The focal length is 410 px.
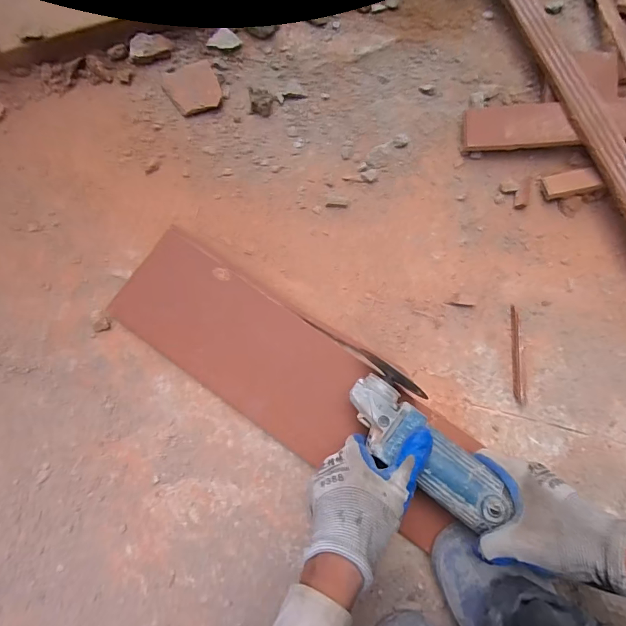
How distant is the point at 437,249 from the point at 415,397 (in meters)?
0.19

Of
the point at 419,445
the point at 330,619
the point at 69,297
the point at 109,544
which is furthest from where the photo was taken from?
the point at 69,297

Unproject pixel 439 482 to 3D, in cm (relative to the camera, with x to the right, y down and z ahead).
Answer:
(12.3, 16.5, 39.6)

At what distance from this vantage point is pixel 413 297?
0.52 metres

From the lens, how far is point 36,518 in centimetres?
50.1

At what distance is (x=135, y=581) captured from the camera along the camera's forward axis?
48.2 centimetres

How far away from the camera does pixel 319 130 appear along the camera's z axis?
56.5cm

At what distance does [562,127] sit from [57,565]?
0.81 m

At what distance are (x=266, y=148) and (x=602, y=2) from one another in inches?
18.65

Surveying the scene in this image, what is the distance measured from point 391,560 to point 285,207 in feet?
1.50

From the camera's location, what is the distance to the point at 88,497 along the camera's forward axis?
0.50 metres

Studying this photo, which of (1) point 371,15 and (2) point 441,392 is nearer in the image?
(2) point 441,392

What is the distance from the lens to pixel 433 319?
20.13 inches

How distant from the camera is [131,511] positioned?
0.50 meters

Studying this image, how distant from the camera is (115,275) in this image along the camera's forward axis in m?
0.55

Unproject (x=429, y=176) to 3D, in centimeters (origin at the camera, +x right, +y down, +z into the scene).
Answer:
(15.9, -18.5, 55.1)

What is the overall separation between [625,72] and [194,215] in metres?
0.58

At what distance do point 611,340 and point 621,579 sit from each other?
27.0cm

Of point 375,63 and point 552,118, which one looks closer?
point 552,118

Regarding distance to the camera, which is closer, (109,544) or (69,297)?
(109,544)

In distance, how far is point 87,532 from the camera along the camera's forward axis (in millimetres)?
497

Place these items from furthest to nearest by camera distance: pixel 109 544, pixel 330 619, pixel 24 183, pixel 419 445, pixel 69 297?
1. pixel 24 183
2. pixel 69 297
3. pixel 109 544
4. pixel 419 445
5. pixel 330 619

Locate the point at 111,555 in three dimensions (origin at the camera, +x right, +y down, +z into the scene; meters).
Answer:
(-0.243, 0.291, 0.489)
